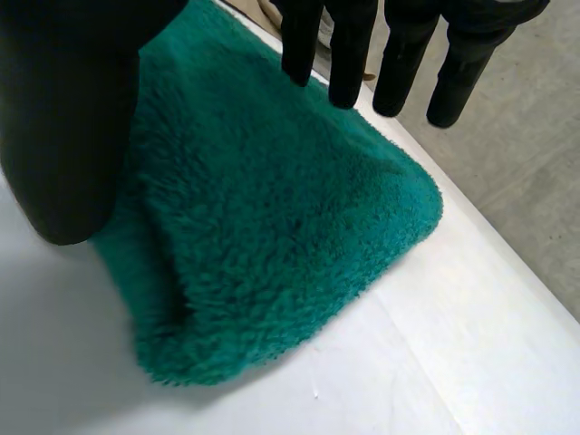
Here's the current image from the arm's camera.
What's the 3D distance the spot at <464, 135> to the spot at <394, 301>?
23.4 inches
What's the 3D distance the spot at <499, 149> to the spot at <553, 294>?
10.2 inches
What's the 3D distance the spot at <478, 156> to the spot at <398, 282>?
21.8 inches
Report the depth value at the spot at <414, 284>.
9.0 inches
